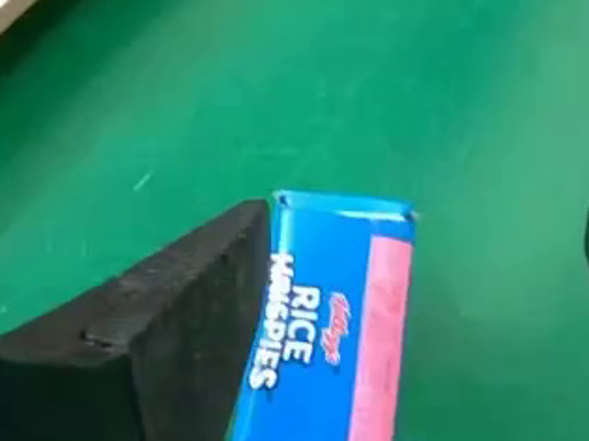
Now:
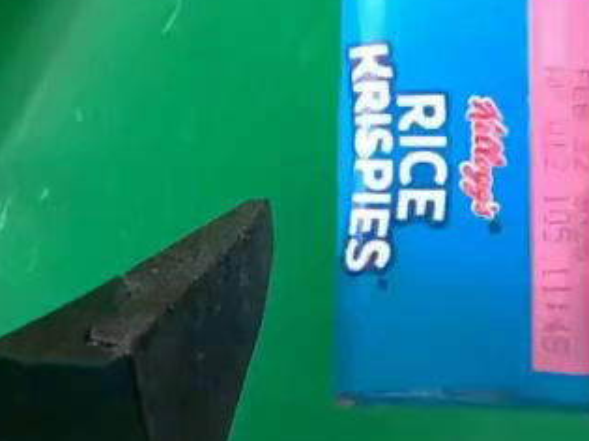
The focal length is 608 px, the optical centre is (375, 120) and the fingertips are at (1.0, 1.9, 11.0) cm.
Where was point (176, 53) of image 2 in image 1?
[139, 206]
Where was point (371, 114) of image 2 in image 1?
[277, 295]
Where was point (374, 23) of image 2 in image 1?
[288, 241]
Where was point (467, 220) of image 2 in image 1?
[322, 364]
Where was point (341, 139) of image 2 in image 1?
[258, 306]
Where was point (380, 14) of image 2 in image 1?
[291, 237]
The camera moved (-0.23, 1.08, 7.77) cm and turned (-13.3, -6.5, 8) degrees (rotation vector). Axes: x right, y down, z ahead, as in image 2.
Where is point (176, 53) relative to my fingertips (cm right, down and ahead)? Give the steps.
Match in image 1: (139, 206)
Lens distortion: small
Without the rotation = (139, 206) rotated by (13.3, 6.5, -8) degrees = (221, 90)
Shift in x = 221 − 176 = 45 px
Pixels from centre = 221 − 375 = -154 px
Depth = (focal length × move right − pixels from centre × move ahead) ÷ shift = (608 × (-0.23) − (-154) × 7.77) ÷ 45 = (-139.84 − (-1196.58)) ÷ 45 = 1056.74 ÷ 45 = 23.5 cm
Right of the camera = (x − centre x) × depth ÷ focal length = (176 − 375) × 23.5 ÷ 608 = -7.7 cm
Down from the camera = (y − centre y) × depth ÷ focal length = (53 − 120) × 23.5 ÷ 608 = -2.6 cm
Offset = (right, down, depth) − fingertips = (-7.7, -2.6, 23.5) − (1.0, 1.9, 11.0) = (-8.7, -4.5, 12.5) cm
Would closing now pinch that exact spot? no
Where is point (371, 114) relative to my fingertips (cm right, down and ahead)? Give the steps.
Match in image 1: (277, 295)
Lens distortion: small
Without the rotation = (277, 295) rotated by (13.3, 6.5, -8) degrees = (364, 155)
Shift in y = 155 − 114 = 41 px
Pixels from centre = 155 − 120 = 35 px
Depth = (focal length × move down − pixels from centre × move ahead) ÷ shift = (608 × 1.08 − 35 × 7.77) ÷ 41 = (656.64 − 271.95) ÷ 41 = 384.69 ÷ 41 = 9.4 cm
Right of the camera = (x − centre x) × depth ÷ focal length = (371 − 375) × 9.4 ÷ 608 = -0.1 cm
Down from the camera = (y − centre y) × depth ÷ focal length = (114 − 120) × 9.4 ÷ 608 = -0.1 cm
Offset = (right, down, depth) − fingertips = (-0.1, -0.1, 9.4) − (1.0, 1.9, 11.0) = (-1.1, -2.0, -1.6) cm
Would closing now pinch that exact spot? no
